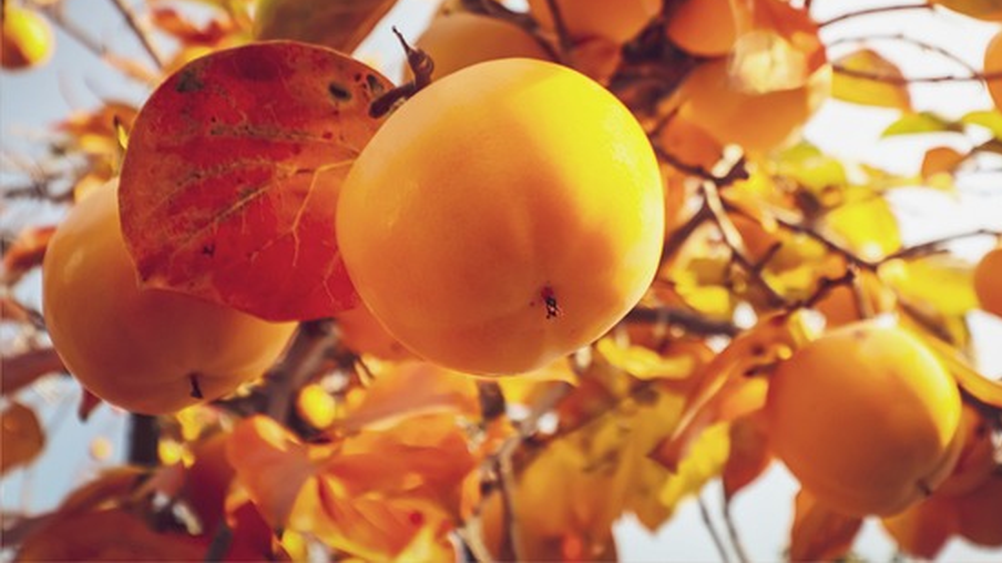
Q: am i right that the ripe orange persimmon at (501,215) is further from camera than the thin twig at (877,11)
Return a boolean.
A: false
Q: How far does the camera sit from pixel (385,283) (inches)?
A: 10.7
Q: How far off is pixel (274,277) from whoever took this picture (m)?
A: 0.307
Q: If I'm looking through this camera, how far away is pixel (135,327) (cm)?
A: 31.5
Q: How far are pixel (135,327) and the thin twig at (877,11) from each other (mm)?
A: 287
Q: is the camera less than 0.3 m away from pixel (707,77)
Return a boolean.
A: false
